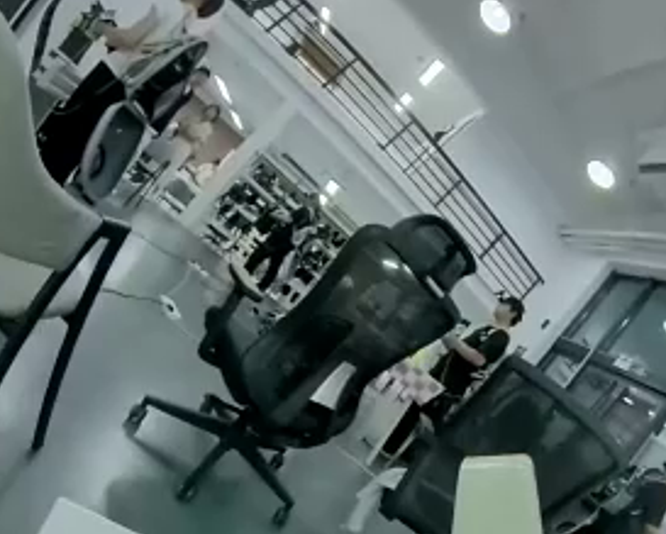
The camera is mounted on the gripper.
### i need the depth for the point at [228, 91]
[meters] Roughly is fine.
5.74 meters

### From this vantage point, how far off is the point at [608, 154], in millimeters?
5109 millimeters

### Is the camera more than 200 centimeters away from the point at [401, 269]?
no

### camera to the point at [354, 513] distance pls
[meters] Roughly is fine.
0.98 meters

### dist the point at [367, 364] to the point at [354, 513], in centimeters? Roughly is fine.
49 centimeters

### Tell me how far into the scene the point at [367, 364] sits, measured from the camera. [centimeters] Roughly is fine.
123 centimeters

